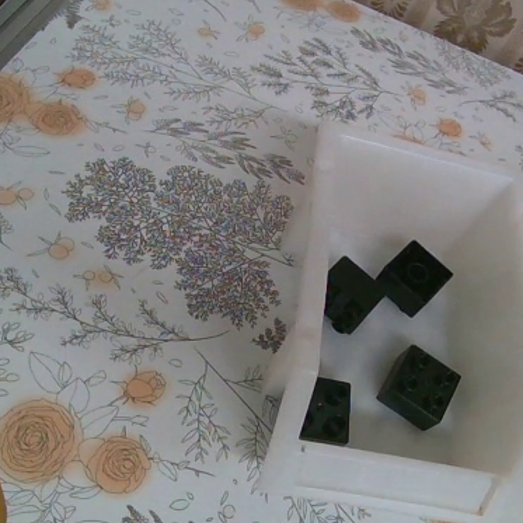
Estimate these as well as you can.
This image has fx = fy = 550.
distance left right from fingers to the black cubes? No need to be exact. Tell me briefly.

Something like 79 mm to the right.

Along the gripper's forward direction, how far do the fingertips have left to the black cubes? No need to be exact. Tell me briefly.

It's 166 mm.

